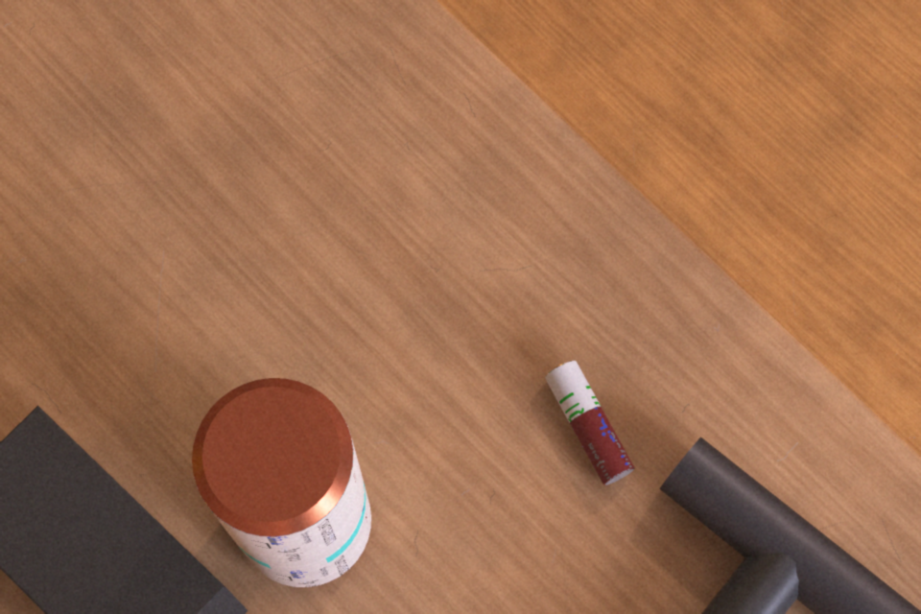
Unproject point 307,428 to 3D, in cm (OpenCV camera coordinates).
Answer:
(-5.0, 4.0, 57.4)

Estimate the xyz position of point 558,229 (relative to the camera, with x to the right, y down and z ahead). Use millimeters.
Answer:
(41, -32, 735)

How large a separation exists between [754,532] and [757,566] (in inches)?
0.50

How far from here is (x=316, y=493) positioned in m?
0.568

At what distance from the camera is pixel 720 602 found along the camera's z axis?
2.202ft

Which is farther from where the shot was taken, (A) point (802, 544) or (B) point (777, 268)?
(B) point (777, 268)

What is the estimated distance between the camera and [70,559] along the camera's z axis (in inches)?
24.60

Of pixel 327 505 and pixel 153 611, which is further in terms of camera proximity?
pixel 153 611

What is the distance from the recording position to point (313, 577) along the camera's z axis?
2.181 feet

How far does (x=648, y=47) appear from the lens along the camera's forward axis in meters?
1.745

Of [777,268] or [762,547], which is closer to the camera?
[762,547]

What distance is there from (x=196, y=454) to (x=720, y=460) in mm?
217

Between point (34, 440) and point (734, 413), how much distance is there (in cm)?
27.7

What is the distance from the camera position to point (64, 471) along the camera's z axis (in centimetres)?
63.4

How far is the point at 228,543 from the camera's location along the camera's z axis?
2.289 ft

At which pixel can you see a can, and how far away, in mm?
[284,481], 569 mm

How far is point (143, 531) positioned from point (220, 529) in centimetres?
7.4

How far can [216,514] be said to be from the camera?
57.0 centimetres
